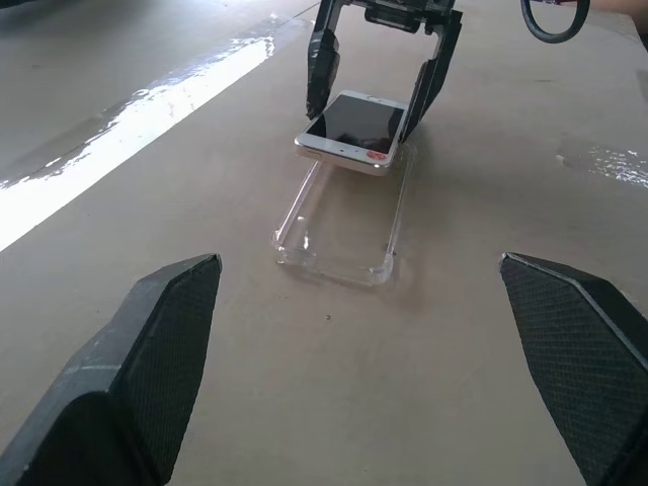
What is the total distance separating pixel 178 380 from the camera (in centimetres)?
7.2

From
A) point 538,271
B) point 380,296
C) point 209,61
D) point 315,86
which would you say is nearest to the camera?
point 538,271

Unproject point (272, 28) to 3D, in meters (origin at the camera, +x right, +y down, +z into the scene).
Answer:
(-0.054, -0.225, 0.413)

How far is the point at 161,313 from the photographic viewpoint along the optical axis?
6.7cm

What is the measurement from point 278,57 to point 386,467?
34.3cm

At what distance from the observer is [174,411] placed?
7.1cm

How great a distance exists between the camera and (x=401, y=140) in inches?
9.63

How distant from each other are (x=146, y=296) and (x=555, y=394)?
0.080 m

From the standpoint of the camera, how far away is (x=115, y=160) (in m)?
0.244

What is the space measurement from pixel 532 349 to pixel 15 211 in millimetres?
243

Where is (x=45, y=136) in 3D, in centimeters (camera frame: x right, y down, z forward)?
(-18.3, -7.1, 25.8)

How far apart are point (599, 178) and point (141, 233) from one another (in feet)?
0.901

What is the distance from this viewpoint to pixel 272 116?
0.948 ft

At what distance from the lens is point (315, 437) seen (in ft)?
0.444

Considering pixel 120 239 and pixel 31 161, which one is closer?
pixel 120 239

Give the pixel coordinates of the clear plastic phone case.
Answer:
(339,227)

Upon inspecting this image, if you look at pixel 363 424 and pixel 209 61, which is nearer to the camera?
pixel 363 424

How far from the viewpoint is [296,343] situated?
16.3cm
